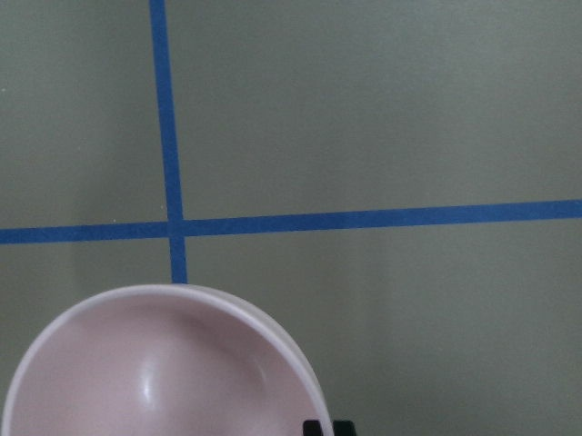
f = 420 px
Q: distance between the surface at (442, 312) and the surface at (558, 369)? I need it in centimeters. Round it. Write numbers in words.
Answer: Seven centimetres.
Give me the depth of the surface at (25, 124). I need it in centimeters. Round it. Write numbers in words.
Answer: Twenty-seven centimetres.
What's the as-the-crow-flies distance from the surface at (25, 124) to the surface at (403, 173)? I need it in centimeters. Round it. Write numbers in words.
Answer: Twenty-four centimetres.
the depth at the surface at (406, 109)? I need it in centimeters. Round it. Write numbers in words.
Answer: Twenty-four centimetres.
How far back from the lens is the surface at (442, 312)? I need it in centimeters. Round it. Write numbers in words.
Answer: Twenty-four centimetres.
